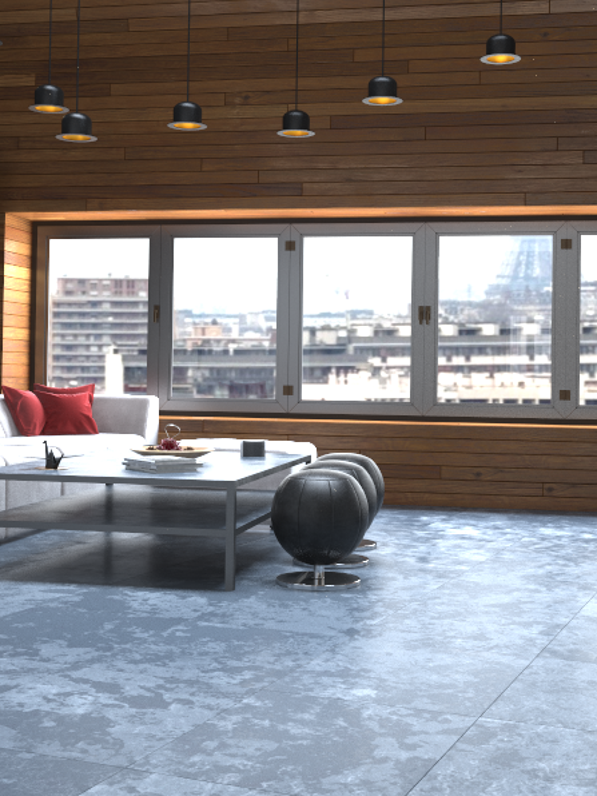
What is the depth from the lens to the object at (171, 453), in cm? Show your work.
Edge pixels: (131, 451), (210, 452)
True size across the view ≈ 37.3 cm
Size in pixels = sqrt((210 - 131)^2 + (452 - 451)^2) = 79 px
Focal length ≈ 1180 px
Distance from the camera = focal length * true size / size in pixels = 1180 * 37.3 / 79 = 557.1 cm
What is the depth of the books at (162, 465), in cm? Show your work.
Edge pixels: (123, 464), (200, 465)
True size across the view ≈ 32.9 cm
Size in pixels = sqrt((200 - 123)^2 + (465 - 464)^2) = 77 px
Distance from the camera = focal length * true size / size in pixels = 1180 * 32.9 / 77 = 504.2 cm
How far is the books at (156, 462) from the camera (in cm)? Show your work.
Edge pixels: (123, 463), (198, 464)
True size across the view ≈ 31.8 cm
Size in pixels = sqrt((198 - 123)^2 + (464 - 463)^2) = 75 px
Distance from the camera = focal length * true size / size in pixels = 1180 * 31.8 / 75 = 500.3 cm
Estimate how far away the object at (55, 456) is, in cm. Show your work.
Edge pixels: (42, 442), (64, 458)
True size across the view ≈ 11.7 cm
Size in pixels = sqrt((64 - 42)^2 + (458 - 442)^2) = 27 px
Distance from the camera = focal length * true size / size in pixels = 1180 * 11.7 / 27 = 511.3 cm
